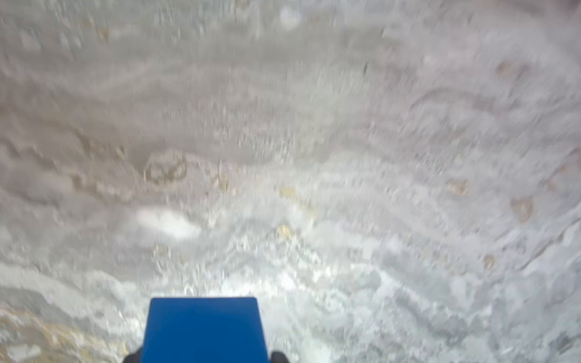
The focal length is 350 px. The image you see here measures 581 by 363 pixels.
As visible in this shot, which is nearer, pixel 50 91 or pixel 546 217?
pixel 50 91

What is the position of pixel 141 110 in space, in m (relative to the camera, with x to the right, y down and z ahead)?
(-0.073, -0.032, 0.160)

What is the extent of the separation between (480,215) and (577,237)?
0.065 meters

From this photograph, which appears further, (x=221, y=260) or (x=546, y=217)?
(x=546, y=217)

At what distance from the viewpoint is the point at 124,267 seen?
168mm

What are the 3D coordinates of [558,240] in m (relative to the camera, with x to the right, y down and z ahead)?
(0.148, 0.031, 0.249)

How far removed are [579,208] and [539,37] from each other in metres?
0.096

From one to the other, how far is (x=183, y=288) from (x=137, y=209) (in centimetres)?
4.6

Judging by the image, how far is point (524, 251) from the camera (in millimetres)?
243

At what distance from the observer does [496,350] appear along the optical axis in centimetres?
24.7

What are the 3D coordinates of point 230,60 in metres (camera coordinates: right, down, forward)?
(-0.031, -0.056, 0.172)

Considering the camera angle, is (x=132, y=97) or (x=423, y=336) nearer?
(x=132, y=97)

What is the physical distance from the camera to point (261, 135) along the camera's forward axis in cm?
18.2

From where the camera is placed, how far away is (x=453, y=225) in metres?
0.226

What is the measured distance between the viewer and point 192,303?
100 mm

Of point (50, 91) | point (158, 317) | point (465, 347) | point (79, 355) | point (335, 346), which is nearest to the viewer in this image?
point (158, 317)

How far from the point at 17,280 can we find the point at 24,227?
26 millimetres

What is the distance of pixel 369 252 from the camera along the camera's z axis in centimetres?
21.1

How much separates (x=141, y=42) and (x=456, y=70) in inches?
6.48

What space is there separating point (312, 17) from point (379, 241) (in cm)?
11.7

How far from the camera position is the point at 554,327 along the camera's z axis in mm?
258

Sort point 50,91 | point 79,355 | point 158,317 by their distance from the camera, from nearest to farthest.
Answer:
point 158,317 → point 50,91 → point 79,355

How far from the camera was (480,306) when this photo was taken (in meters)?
0.239
